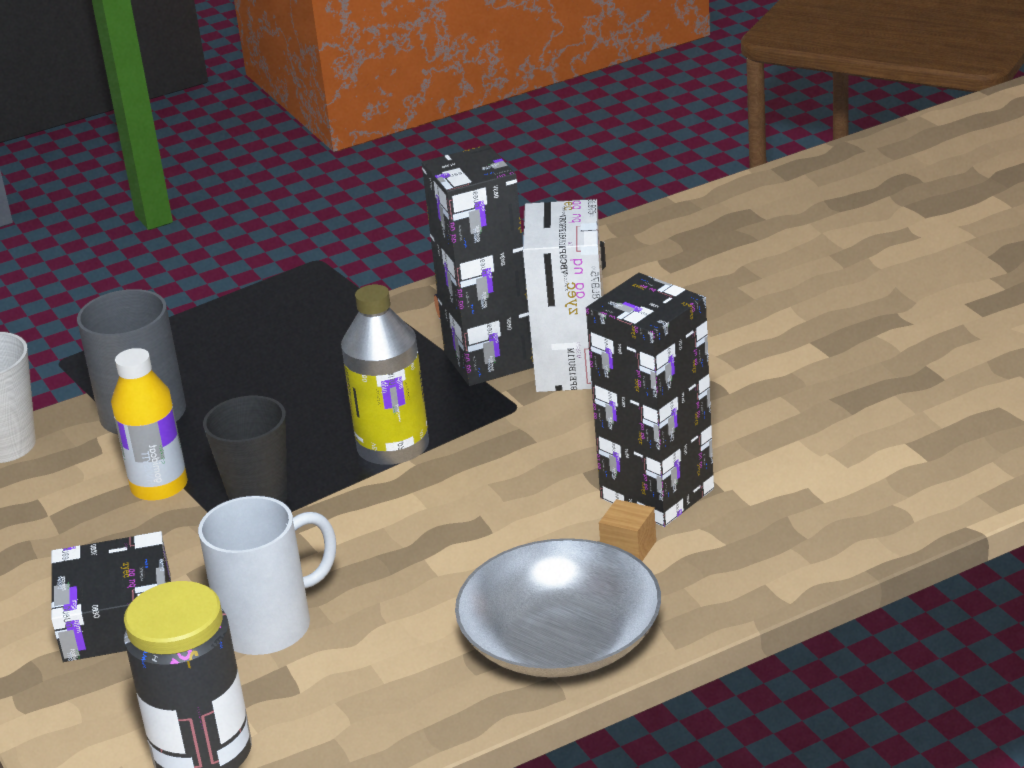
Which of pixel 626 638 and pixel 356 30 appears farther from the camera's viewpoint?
pixel 356 30

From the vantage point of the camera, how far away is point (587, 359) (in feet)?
6.723

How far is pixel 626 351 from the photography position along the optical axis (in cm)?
180.2

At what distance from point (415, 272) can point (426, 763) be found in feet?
7.499

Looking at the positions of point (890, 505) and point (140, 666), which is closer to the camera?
point (140, 666)

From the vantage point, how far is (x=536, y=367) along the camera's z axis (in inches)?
80.92

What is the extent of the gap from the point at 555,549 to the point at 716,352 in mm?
375

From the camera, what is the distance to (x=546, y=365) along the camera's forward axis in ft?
6.738

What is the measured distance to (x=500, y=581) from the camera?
1.795 metres

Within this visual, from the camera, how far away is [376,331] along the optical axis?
192.9cm

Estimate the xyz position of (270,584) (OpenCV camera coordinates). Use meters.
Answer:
(-0.193, 0.160, 1.744)

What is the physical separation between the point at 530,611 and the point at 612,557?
8.1cm

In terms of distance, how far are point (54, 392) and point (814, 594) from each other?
6.977 feet

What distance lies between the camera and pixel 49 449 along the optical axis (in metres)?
2.059

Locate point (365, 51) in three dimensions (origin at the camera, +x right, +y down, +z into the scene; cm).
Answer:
(-28.5, -64.7, 423.9)

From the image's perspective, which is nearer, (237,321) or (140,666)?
(140,666)

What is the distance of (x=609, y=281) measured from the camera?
223.4 centimetres
